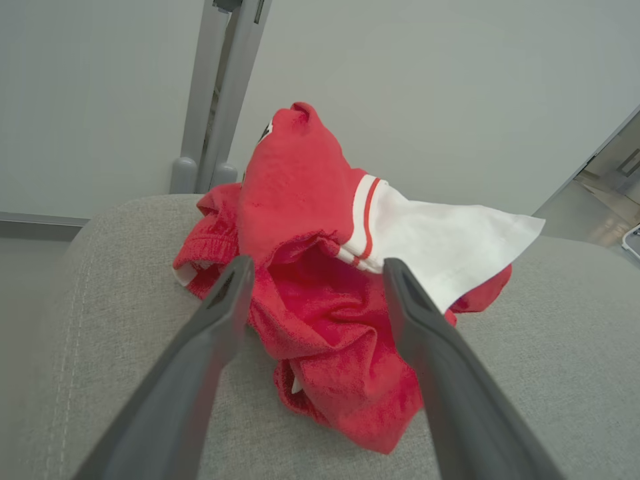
[request] Give me the depth of the spot at pixel [177, 280]. Use centimetres.
[reply] 20.3
[request] Give me the depth of the spot at pixel [603, 294]. Use centimetres.
[reply] 46.5
[request] Give me the depth of the spot at pixel [80, 59]. Use centimetres.
[reply] 38.8
[request] Give me the depth of the spot at pixel [315, 35]. Use centimetres.
[reply] 46.3
[request] Give me the depth of the spot at pixel [191, 145]. Use centimetres.
[reply] 51.5
[request] Give me the depth of the spot at pixel [105, 162]. Use centimetres.
[reply] 49.0
[request] Please report the distance between the lens and the spot at pixel [48, 248]. Use centimetres.
[reply] 51.8
[request] How distant is the spot at pixel [603, 294] from the spot at pixel [191, 145]? Use centimetres.
[reply] 64.8
